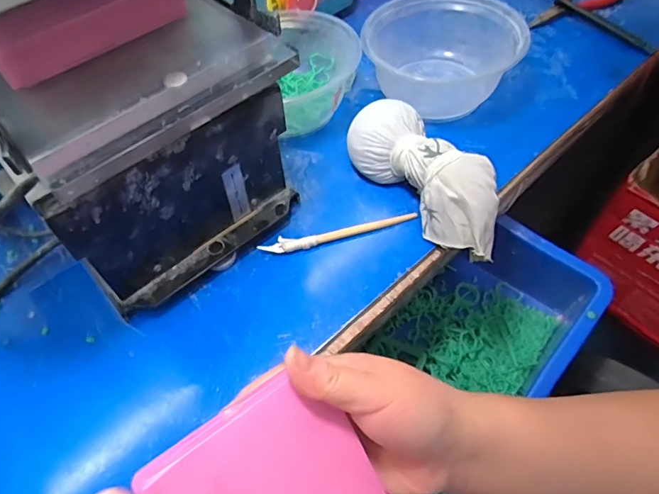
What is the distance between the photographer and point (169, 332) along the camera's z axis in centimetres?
31.6

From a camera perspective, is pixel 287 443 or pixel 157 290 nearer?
pixel 287 443

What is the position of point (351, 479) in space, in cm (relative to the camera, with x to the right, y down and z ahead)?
(1.1, 12.0, 23.7)

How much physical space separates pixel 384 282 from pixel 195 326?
136mm

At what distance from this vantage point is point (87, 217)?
24.6 cm

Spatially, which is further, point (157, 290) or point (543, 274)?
point (543, 274)

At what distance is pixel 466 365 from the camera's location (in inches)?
17.05

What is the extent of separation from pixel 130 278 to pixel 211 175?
9.0cm

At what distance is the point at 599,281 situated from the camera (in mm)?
404

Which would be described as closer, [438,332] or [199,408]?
[199,408]

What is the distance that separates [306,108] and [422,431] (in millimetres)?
288

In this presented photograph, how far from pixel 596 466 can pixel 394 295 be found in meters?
0.147

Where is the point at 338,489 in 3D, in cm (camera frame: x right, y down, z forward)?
(0.4, 12.3, 23.3)

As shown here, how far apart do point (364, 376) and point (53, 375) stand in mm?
213

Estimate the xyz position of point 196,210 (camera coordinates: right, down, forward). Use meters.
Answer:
(-0.090, -0.024, 0.309)

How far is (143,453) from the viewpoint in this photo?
26.9 centimetres

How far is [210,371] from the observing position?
0.299m

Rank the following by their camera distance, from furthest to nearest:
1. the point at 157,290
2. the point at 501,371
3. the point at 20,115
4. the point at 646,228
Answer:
the point at 646,228 > the point at 501,371 > the point at 157,290 > the point at 20,115

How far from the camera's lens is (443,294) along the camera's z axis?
475mm

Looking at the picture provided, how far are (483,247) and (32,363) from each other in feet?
1.048

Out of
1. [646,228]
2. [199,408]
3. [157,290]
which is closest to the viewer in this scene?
[199,408]

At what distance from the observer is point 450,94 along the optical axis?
41.9 cm

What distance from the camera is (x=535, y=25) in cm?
49.3
